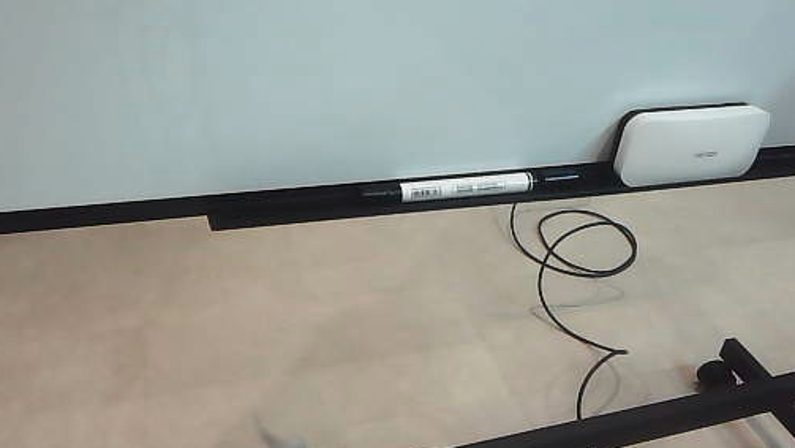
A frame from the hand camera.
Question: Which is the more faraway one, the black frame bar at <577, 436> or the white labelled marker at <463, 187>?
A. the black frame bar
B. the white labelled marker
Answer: A.

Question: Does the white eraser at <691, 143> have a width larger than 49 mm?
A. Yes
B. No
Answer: A.

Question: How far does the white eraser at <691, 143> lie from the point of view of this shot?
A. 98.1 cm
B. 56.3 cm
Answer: B.

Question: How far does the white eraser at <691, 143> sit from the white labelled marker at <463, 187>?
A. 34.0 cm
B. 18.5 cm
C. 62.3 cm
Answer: B.

